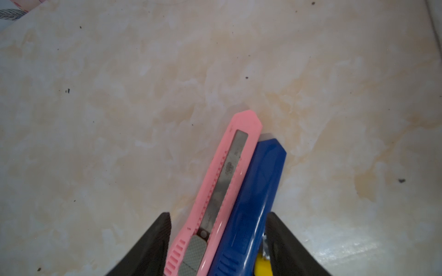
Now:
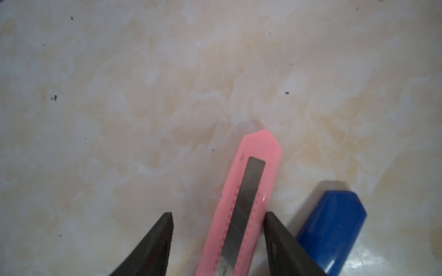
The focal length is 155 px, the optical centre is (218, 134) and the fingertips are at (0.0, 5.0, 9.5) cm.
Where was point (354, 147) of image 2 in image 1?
[298, 116]
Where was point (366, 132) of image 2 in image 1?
[306, 104]
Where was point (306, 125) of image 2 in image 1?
[261, 101]
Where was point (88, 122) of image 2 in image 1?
[95, 108]
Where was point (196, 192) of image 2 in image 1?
[181, 158]
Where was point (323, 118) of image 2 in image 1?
[274, 95]
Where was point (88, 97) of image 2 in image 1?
[95, 89]
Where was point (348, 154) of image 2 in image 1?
[293, 122]
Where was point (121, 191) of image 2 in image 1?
[122, 161]
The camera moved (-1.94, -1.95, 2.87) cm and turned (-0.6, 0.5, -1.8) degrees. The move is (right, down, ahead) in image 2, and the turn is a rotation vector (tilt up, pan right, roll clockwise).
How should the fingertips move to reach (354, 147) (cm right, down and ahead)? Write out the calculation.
Same point in image 1: (298, 116)
Lens distortion: small
Corrected for the turn = (298, 116) rotated by (0.6, -0.5, 1.8) degrees = (297, 117)
Disparity in x = 297 − 354 = -57 px
Pixels from centre = 297 − 218 = 79 px
Depth = (focal length × move right − pixels from centre × move ahead) ÷ disparity = (155 × (-1.94) − 79 × 2.87) ÷ (-57) = (-300.7 − 226.73) ÷ (-57) = -527.43 ÷ (-57) = 9.3 cm
Right of the camera = (x − centre x) × depth ÷ focal length = (354 − 218) × 9.3 ÷ 155 = 8.2 cm
Down from the camera = (y − centre y) × depth ÷ focal length = (147 − 134) × 9.3 ÷ 155 = 0.8 cm
From the fingertips = (right, down, depth) − fingertips = (8.2, 0.8, 9.3) − (0.0, 5.0, 9.5) = (8.2, -4.2, -0.2) cm
Between the fingers? no
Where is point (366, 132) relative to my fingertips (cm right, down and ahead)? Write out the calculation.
Same point in image 1: (306, 104)
Lens distortion: small
Corrected for the turn = (306, 104) rotated by (0.6, -0.5, 1.8) degrees = (305, 105)
Disparity in x = 305 − 366 = -61 px
Pixels from centre = 305 − 218 = 87 px
Depth = (focal length × move right − pixels from centre × move ahead) ÷ disparity = (155 × (-1.94) − 87 × 2.87) ÷ (-61) = (-300.7 − 249.69) ÷ (-61) = -550.39 ÷ (-61) = 9.0 cm
Right of the camera = (x − centre x) × depth ÷ focal length = (366 − 218) × 9.0 ÷ 155 = 8.6 cm
Down from the camera = (y − centre y) × depth ÷ focal length = (132 − 134) × 9.0 ÷ 155 = -0.1 cm
From the fingertips = (right, down, depth) − fingertips = (8.6, -0.1, 9.0) − (0.0, 5.0, 9.5) = (8.6, -5.1, -0.5) cm
Between the fingers? no
